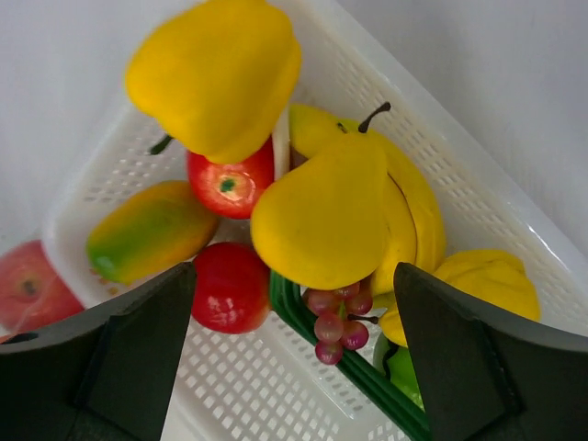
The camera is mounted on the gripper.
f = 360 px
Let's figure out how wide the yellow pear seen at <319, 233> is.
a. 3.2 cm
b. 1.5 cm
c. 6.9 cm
c
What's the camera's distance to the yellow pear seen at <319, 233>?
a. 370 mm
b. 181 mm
b
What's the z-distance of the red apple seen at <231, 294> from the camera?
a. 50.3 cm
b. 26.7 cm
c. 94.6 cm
b
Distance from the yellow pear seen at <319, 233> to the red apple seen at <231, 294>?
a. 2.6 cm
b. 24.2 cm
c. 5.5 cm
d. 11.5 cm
d
